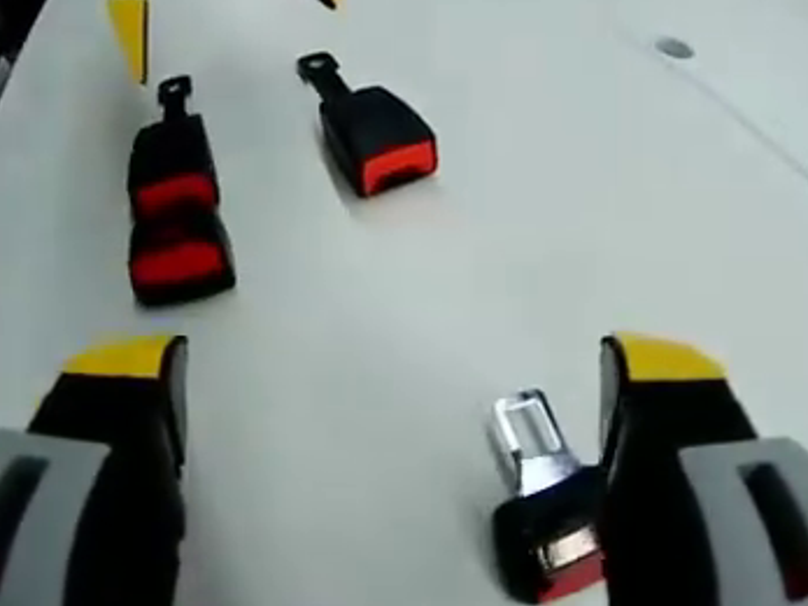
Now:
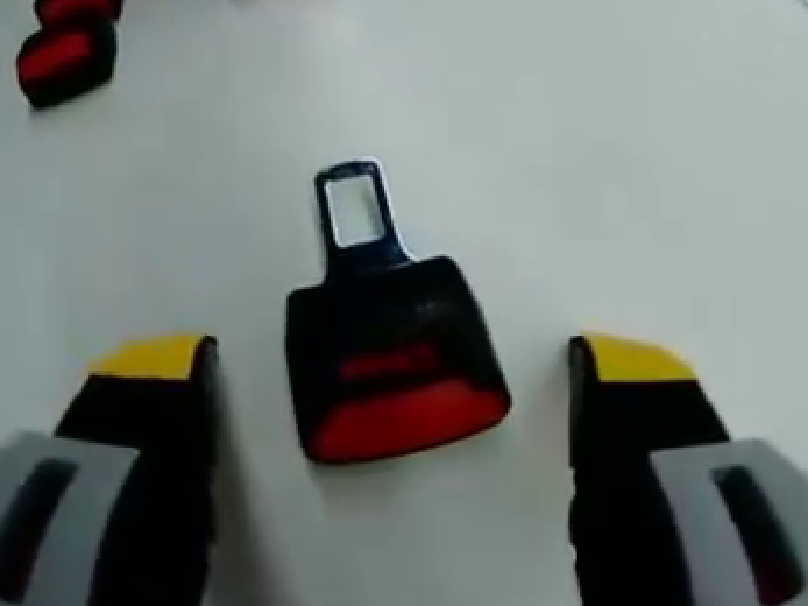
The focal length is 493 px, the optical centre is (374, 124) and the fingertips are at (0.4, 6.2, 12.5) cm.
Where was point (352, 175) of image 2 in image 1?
[521, 400]
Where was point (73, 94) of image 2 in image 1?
[196, 296]
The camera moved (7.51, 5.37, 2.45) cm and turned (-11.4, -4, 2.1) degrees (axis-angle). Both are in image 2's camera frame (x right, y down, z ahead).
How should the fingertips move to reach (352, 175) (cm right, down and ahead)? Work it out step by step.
Same point in image 1: (521, 400)
Lens distortion: too large to triangulate
Depth ≈ 16.4 cm
Right of the camera = (x - centre x) * depth / focal length = (352 - 374) * 16.4 / 493 = -0.7 cm
Down from the camera = (y - centre y) * depth / focal length = (175 - 124) * 16.4 / 493 = 1.7 cm
Offset = (right, down, depth) - fingertips = (-0.7, 1.7, 16.4) - (0.4, 6.2, 12.5) = (-1.1, -4.5, 3.9) cm
Between the fingers? no
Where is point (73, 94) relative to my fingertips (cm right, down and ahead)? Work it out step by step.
Same point in image 1: (196, 296)
Lens distortion: too large to triangulate
Depth ≈ 20.5 cm
Right of the camera ≈ -14.5 cm
Down from the camera ≈ -1.4 cm
Offset = (right, down, depth) - fingertips = (-14.5, -1.4, 20.5) - (0.4, 6.2, 12.5) = (-14.9, -7.6, 8.0) cm
Between the fingers? no
